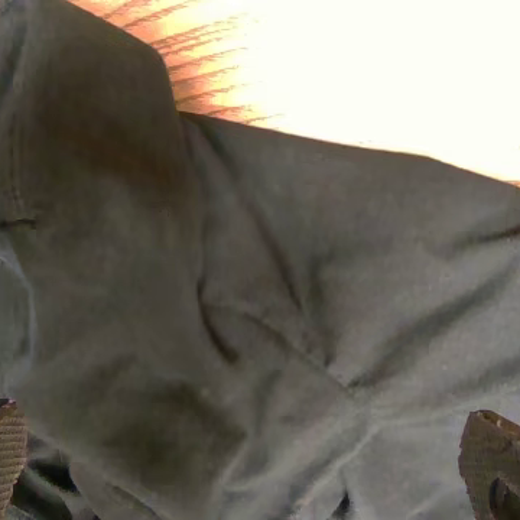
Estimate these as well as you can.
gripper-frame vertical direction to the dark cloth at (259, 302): down
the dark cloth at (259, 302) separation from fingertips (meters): 0.13
